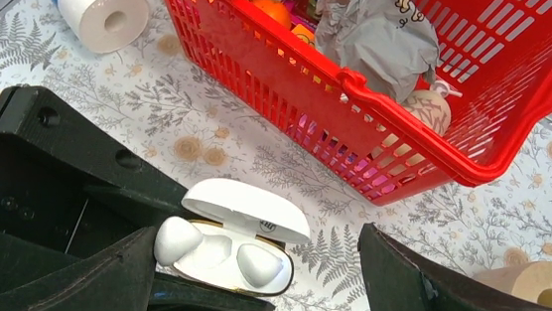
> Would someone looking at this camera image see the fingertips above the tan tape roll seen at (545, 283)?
Yes.
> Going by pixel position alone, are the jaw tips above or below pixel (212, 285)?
Above.
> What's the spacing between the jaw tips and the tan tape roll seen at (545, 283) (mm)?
436 mm.
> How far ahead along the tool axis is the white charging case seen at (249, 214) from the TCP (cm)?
0.5 cm.
